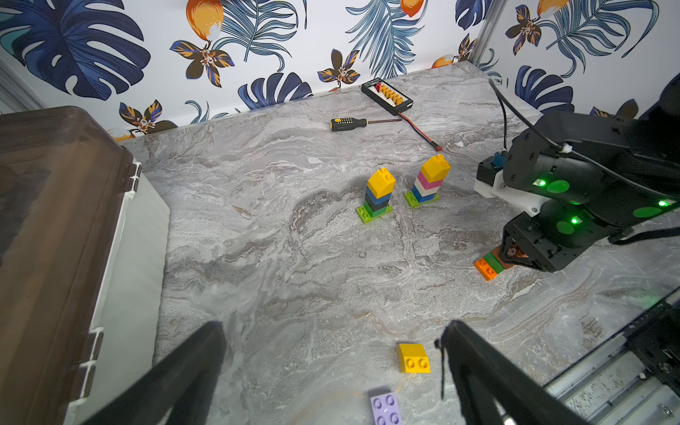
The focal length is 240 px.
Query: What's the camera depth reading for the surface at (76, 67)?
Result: 0.473m
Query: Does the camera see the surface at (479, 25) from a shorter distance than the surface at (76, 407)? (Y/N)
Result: N
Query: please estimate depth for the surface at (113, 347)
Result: 0.254m
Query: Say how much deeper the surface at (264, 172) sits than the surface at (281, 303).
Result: 0.152m
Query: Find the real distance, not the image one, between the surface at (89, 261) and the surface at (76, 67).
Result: 0.466m
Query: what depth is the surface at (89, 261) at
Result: 0.245m
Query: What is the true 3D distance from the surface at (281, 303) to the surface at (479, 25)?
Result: 0.986m
